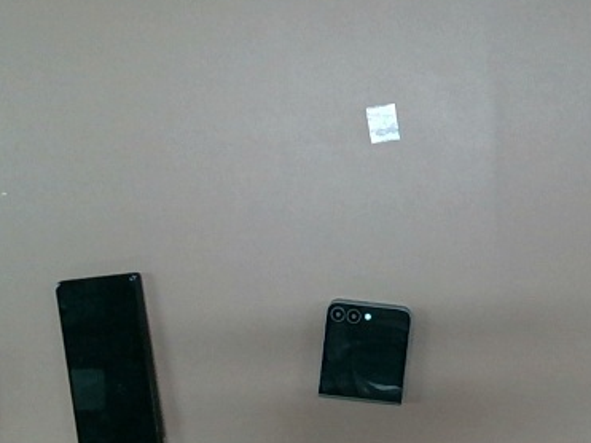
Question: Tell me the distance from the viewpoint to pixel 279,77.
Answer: 52.4 cm

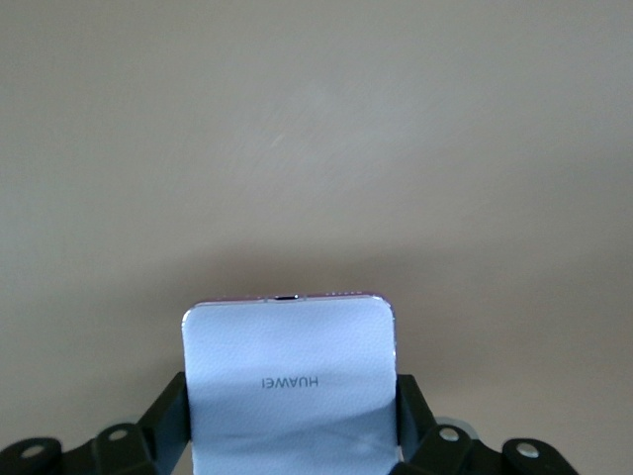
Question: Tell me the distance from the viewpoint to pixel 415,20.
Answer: 21.3 cm

